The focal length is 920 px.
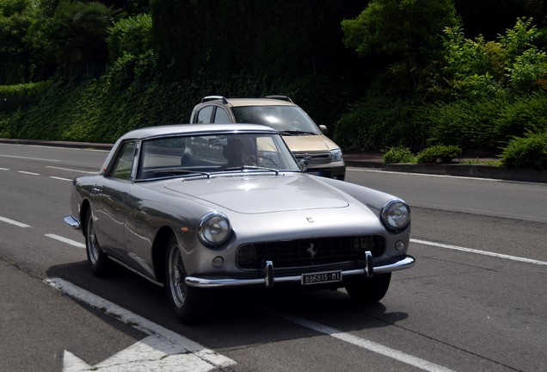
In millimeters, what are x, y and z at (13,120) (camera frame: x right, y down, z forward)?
(-15790, -3993, 55562)

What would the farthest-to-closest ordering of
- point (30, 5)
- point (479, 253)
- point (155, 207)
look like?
point (30, 5), point (479, 253), point (155, 207)

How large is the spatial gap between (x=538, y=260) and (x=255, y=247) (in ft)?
12.9

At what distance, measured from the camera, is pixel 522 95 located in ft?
75.3

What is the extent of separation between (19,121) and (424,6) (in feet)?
116

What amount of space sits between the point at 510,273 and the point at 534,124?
13250 millimetres

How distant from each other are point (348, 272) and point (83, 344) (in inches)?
76.3

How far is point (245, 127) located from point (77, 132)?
130 ft

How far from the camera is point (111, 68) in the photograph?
47562 millimetres

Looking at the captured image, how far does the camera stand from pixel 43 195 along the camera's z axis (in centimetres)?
1803

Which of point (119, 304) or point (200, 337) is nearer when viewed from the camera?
point (200, 337)

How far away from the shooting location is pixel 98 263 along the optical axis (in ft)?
28.7

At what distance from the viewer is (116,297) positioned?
7.92 meters

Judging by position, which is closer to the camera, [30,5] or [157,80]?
[157,80]

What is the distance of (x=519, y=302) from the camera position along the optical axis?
287 inches

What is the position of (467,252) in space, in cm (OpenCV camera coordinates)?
(208, 71, 982)

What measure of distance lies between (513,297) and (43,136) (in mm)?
45908

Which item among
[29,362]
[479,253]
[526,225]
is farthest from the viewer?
[526,225]

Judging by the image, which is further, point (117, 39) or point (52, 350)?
point (117, 39)

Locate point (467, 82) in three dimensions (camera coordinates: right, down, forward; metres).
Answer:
(5.21, -2.78, 24.58)

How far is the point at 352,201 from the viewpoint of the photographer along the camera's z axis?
23.5 ft

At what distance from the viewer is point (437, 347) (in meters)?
6.00

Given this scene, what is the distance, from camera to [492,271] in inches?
341
